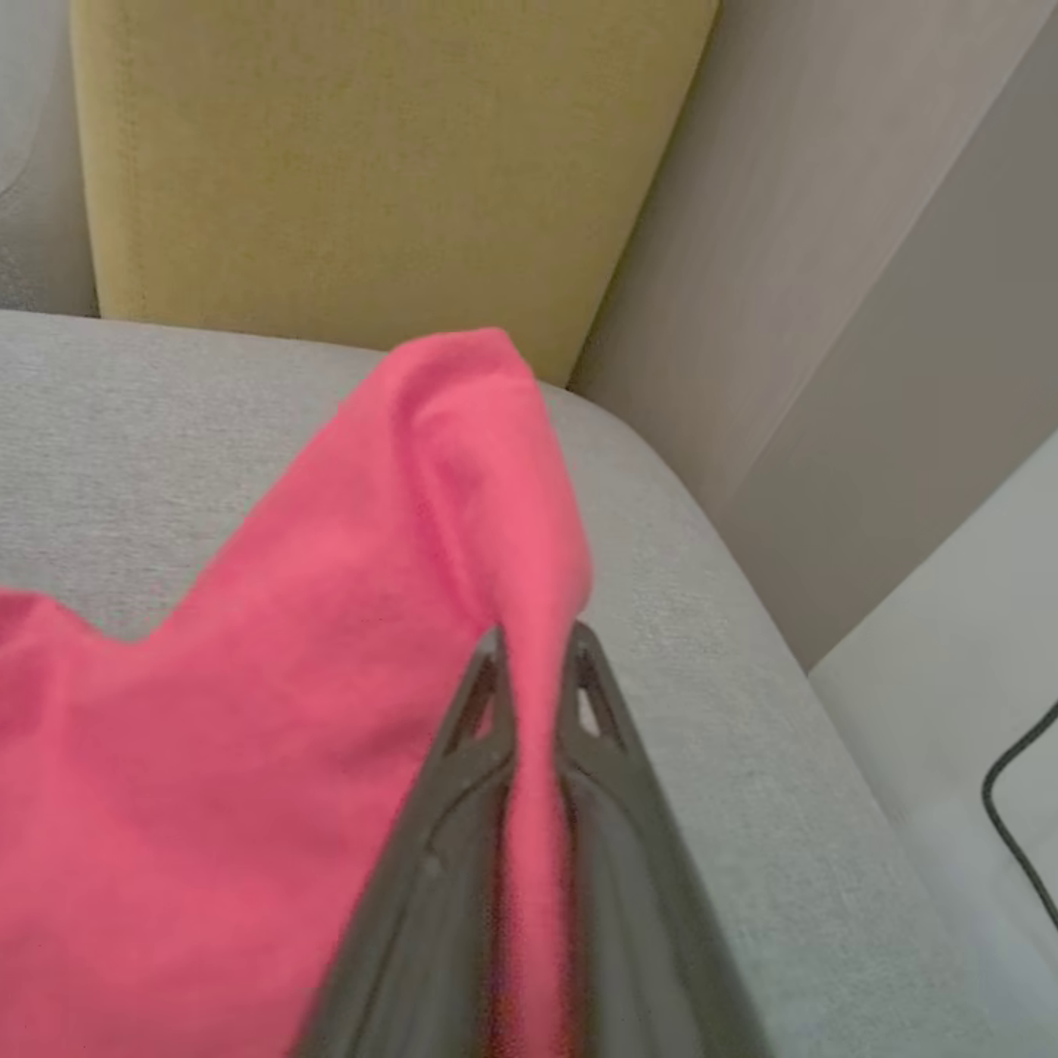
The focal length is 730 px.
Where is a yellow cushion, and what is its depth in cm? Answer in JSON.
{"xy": [372, 163], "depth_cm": 36.3}
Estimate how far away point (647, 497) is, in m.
0.36
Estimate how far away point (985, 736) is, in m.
0.53
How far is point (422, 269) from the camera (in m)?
0.42
